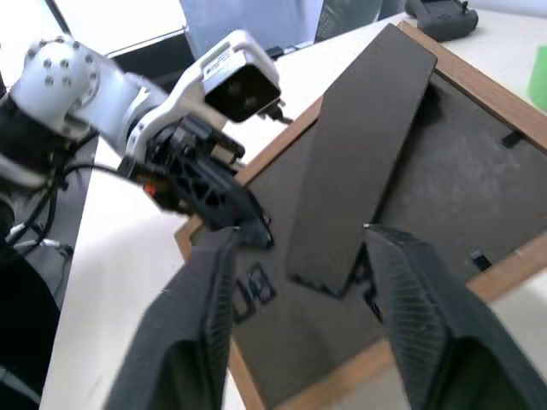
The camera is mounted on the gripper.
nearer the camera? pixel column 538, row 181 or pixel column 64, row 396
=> Pixel column 538, row 181.
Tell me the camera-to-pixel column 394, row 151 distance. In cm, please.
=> 15.1 cm.
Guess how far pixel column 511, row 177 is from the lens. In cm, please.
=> 13.3 cm.
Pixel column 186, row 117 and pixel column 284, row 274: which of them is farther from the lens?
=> Pixel column 186, row 117.
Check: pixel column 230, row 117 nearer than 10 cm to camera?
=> No.
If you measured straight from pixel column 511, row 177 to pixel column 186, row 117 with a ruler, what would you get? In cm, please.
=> 17.2 cm.
